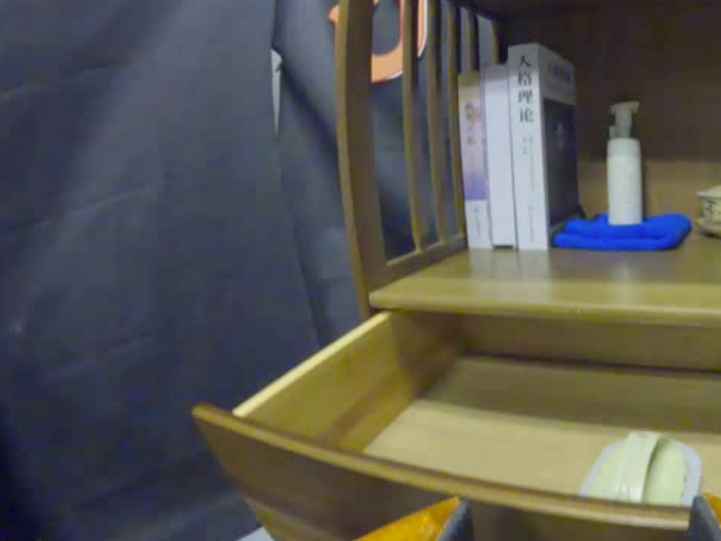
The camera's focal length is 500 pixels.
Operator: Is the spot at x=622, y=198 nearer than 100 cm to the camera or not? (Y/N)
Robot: Y.
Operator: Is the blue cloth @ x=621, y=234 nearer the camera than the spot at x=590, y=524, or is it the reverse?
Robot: Comparing the blue cloth @ x=621, y=234 with the spot at x=590, y=524, the nearer to the camera is the spot at x=590, y=524.
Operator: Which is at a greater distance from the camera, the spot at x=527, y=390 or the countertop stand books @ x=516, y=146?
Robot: Given the spot at x=527, y=390 and the countertop stand books @ x=516, y=146, the farther one from the lens is the countertop stand books @ x=516, y=146.
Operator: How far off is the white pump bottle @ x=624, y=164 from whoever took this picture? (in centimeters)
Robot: The range from the camera to the white pump bottle @ x=624, y=164 is 54.0 cm.
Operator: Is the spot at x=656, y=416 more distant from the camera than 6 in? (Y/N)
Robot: Y.
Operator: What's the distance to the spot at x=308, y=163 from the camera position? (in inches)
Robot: Seen from the camera, the spot at x=308, y=163 lies at a depth of 49.8 in.
